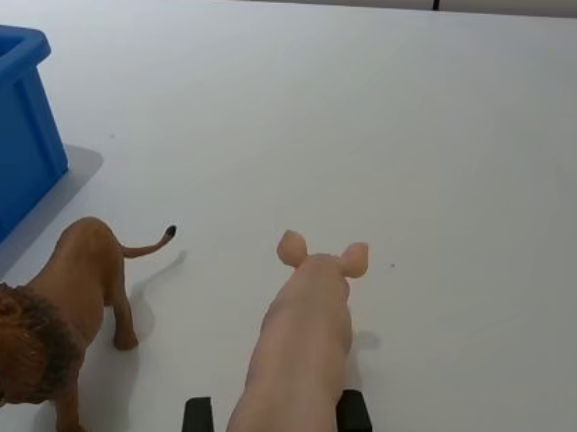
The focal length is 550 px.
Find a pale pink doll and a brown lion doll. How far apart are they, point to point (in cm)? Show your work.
Pale pink doll: at (298, 357), depth ≈ 15.9 cm
Brown lion doll: at (39, 328), depth ≈ 14.5 cm
Difference in the image plane ≈ 7.1 cm
Depth difference = 15.9 − 14.5 = 1.4 cm
Distance = √(difference in the image plane² + depth difference²) = √(7.1² + 1.4²) = 7.2 cm
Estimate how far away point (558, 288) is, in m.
0.222
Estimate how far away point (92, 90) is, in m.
0.367
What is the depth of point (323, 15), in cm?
43.0
